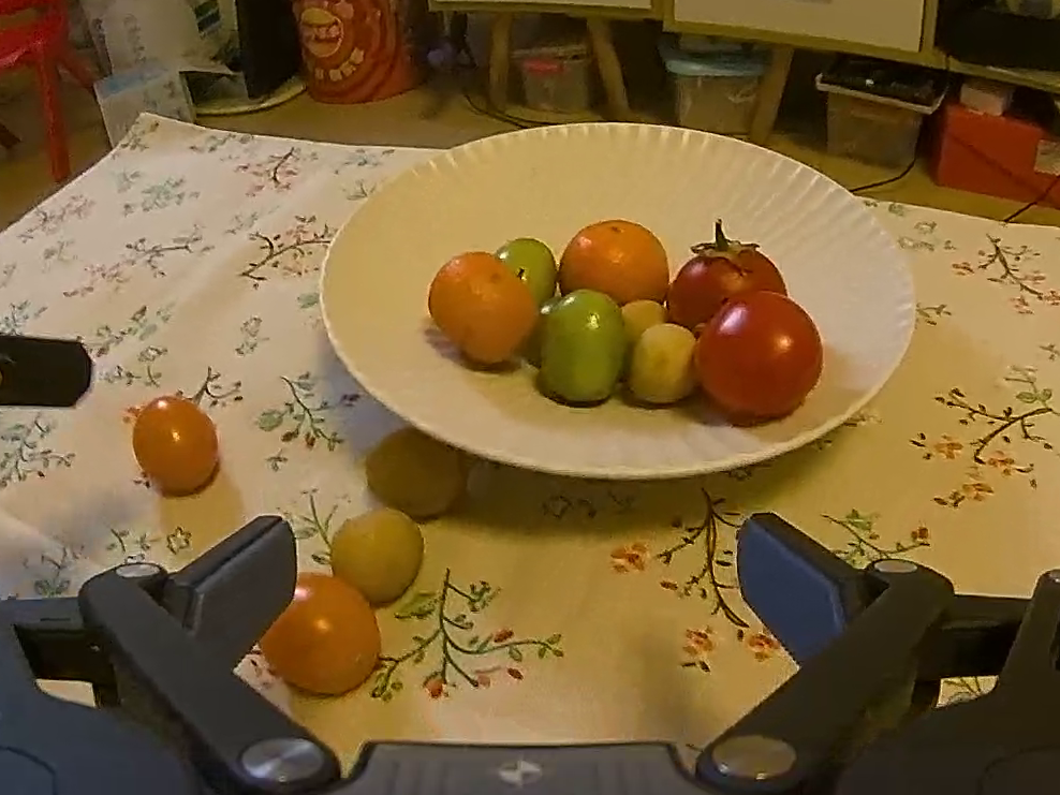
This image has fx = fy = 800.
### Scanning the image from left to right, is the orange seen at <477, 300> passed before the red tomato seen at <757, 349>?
yes

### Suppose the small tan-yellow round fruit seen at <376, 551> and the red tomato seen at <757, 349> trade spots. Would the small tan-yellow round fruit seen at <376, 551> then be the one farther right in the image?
yes

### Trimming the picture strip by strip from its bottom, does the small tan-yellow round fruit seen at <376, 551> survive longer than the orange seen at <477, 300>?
no

